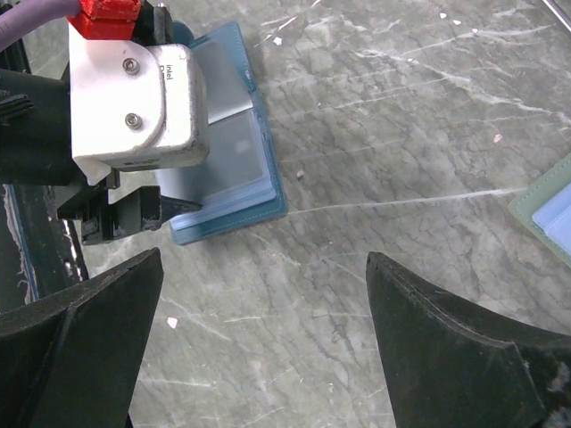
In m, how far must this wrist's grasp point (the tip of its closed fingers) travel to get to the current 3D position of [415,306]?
0.067

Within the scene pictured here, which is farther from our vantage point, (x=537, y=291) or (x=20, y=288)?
(x=20, y=288)

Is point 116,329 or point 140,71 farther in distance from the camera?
point 140,71

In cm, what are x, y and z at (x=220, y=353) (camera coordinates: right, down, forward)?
(-5.0, 10.8, 29.8)

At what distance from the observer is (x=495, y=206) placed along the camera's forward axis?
0.240 m

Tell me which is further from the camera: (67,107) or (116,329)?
(67,107)

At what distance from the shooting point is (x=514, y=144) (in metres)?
0.240

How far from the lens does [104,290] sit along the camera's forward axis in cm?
10.0

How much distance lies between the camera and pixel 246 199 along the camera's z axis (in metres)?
0.292

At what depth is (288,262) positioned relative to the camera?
28.6 cm

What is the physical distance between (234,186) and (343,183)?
8.2 cm

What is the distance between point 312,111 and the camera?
0.291 metres

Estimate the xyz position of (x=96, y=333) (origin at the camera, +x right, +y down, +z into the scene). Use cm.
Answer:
(-4.7, 3.0, 9.5)

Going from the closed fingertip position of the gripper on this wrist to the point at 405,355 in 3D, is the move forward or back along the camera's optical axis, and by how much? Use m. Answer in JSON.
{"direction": "back", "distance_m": 0.044}

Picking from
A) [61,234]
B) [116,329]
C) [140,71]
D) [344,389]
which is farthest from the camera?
[61,234]

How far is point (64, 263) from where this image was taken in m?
0.369

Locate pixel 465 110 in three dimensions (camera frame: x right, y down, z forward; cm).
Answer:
(11.7, -6.8, 25.3)

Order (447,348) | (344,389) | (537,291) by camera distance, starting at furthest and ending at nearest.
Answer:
(344,389) > (537,291) > (447,348)

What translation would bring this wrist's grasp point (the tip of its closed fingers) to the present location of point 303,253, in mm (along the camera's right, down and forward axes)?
(22, 11, 133)

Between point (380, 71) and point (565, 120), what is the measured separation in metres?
0.117

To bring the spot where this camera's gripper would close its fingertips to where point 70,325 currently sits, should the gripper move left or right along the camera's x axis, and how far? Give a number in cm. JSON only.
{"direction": "left", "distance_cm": 3.8}

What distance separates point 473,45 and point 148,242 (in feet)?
0.950

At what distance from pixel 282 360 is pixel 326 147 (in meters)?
0.158

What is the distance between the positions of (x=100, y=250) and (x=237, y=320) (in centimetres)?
15.5

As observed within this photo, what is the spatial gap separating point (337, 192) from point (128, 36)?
0.570 feet

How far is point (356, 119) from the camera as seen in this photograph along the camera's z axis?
10.96 inches

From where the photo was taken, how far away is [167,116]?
0.476ft
